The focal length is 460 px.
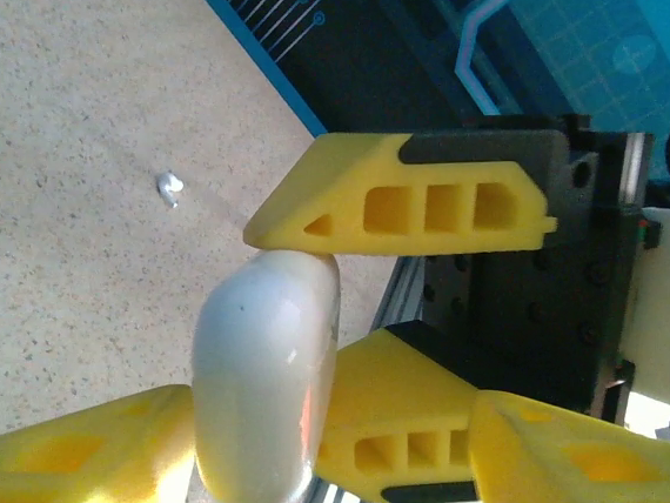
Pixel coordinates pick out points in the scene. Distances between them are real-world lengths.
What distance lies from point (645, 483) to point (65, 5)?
536 mm

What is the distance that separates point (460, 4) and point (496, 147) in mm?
589

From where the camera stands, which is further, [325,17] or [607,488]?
[325,17]

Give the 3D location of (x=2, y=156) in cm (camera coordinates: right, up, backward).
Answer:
(-23.6, 6.7, -31.6)

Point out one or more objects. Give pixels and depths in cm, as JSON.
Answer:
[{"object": "tiny white earbud", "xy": [169, 185], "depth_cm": 40.6}]

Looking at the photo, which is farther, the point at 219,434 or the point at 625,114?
the point at 625,114

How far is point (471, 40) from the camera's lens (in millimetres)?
601

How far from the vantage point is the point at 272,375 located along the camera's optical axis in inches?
2.65

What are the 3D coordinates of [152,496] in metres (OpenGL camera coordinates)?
(-0.030, -0.040, -0.073)

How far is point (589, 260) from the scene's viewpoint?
113mm

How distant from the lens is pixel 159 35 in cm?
50.6

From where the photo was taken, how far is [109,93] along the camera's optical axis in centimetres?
41.5

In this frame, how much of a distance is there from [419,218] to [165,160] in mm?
388

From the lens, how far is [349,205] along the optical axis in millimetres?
93

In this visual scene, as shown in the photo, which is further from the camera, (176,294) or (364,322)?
(364,322)

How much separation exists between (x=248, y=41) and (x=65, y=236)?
0.468 metres

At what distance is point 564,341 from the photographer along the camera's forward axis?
0.122 meters

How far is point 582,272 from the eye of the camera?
11.5cm
